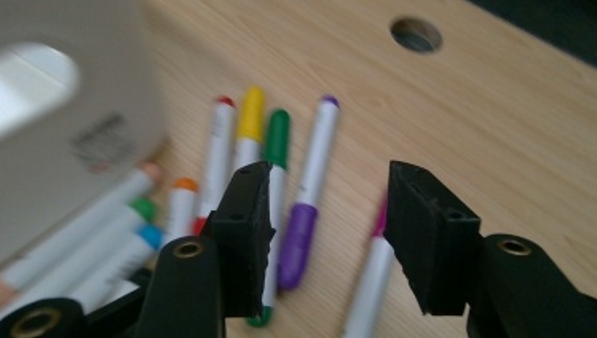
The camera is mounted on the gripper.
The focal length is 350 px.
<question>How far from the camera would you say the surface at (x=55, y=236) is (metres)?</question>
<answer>0.175</answer>
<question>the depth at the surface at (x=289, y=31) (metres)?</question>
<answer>0.291</answer>
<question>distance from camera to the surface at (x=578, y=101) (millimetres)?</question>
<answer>293</answer>
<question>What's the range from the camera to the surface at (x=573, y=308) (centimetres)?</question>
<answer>5.3</answer>
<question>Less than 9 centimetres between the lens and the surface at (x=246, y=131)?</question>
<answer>nope</answer>
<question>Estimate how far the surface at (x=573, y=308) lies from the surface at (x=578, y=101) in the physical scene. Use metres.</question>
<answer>0.321</answer>
